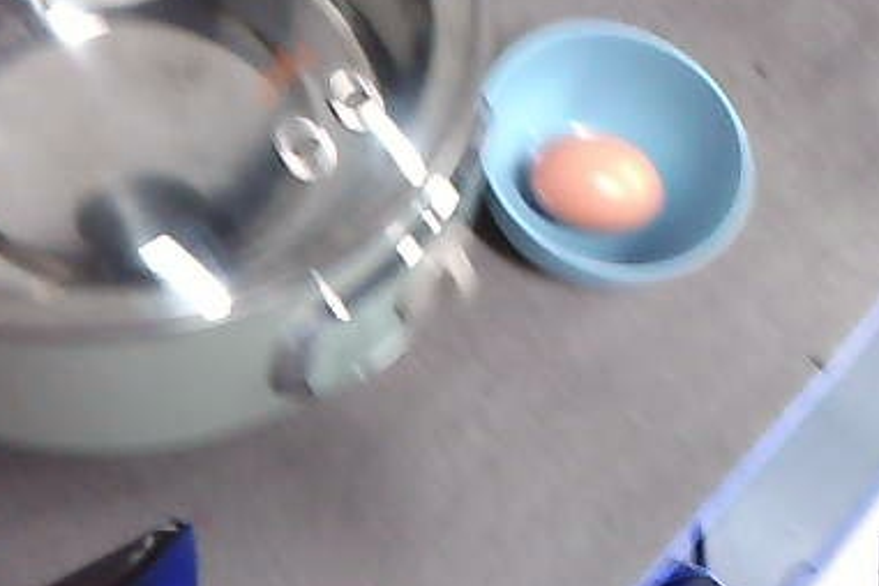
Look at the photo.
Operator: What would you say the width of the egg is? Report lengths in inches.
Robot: 2.3 in
